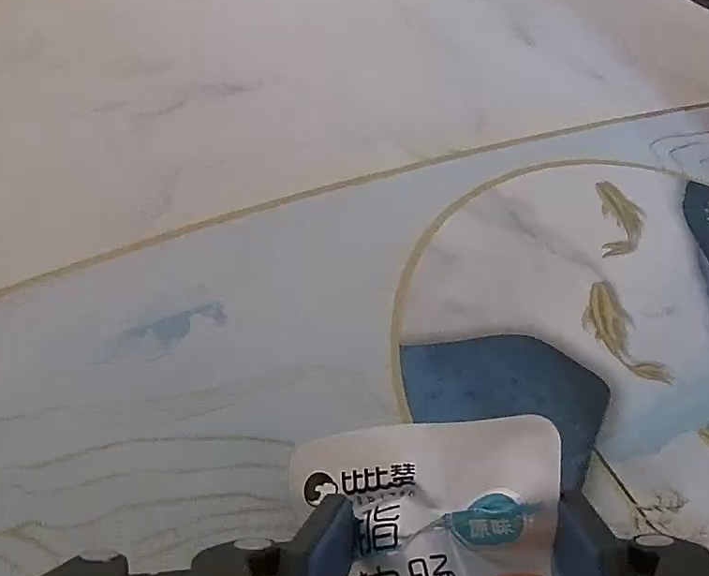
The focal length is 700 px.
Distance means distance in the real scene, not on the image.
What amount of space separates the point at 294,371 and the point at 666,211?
0.636 feet

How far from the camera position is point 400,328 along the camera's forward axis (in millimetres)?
239

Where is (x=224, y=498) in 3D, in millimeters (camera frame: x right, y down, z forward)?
(-38, 59, 190)

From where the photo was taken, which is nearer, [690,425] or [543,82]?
[690,425]

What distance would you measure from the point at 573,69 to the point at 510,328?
22.2cm

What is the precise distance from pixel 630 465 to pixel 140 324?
6.66 inches

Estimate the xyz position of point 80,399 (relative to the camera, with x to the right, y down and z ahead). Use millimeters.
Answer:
(-88, 33, 208)

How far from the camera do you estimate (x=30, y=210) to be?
0.872 feet

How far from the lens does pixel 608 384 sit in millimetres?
229

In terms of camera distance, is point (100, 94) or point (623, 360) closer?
point (623, 360)

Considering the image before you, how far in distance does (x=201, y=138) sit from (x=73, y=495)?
17.5 centimetres

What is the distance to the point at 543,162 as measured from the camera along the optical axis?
0.319 m

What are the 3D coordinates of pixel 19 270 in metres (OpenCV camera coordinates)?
(-0.127, -0.009, 0.243)

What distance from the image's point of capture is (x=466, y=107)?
345 millimetres

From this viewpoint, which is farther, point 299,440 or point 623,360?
point 623,360

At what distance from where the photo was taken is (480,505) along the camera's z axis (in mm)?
147

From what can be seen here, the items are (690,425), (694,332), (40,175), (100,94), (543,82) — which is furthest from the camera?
(543,82)

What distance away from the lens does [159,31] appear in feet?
1.235

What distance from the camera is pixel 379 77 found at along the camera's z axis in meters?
0.356

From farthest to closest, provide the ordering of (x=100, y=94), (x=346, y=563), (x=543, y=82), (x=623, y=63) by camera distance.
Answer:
(x=623, y=63) → (x=543, y=82) → (x=100, y=94) → (x=346, y=563)

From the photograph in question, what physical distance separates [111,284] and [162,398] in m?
0.055

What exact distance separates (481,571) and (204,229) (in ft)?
0.565

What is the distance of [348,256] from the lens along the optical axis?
261mm
